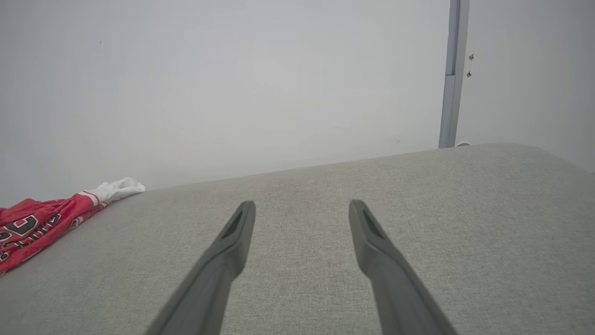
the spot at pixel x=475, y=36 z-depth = 20.4 inches
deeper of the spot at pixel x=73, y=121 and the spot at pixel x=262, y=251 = The spot at pixel x=73, y=121
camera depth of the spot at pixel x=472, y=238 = 9.8 inches
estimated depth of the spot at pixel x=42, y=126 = 25.7 inches
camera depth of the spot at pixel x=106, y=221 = 18.0 inches
